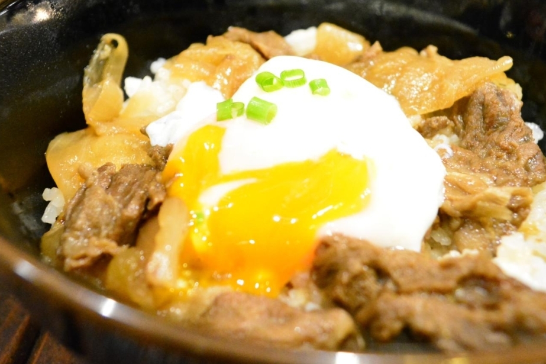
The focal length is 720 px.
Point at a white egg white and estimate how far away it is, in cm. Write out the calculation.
Position in the image: (337, 130)
Edge pixels: (207, 97), (442, 194)
Size in pixels = √((442 − 207)² + (194 − 97)²) = 254 px
Physical size ≈ 5.6 cm
Distance from the camera = focal length × physical size ÷ size in pixels = 720 × 5.6 ÷ 254 = 15.9 cm
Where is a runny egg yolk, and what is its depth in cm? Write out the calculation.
Position in the image: (258, 212)
Edge pixels: (190, 220), (367, 200)
Size in pixels = √((367 − 190)² + (220 − 200)²) = 178 px
Physical size ≈ 3.6 cm
Distance from the camera = focal length × physical size ÷ size in pixels = 720 × 3.6 ÷ 178 = 14.6 cm
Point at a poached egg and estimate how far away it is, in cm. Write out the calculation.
Position in the image: (296, 176)
Edge pixels: (168, 194), (439, 158)
Size in pixels = √((439 − 168)² + (194 − 158)²) = 273 px
Physical size ≈ 5.8 cm
Distance from the camera = focal length × physical size ÷ size in pixels = 720 × 5.8 ÷ 273 = 15.3 cm
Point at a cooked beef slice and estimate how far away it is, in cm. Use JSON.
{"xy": [435, 296], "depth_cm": 13.2}
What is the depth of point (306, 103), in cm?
16.6
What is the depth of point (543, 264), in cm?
15.0
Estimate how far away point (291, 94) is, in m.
0.168
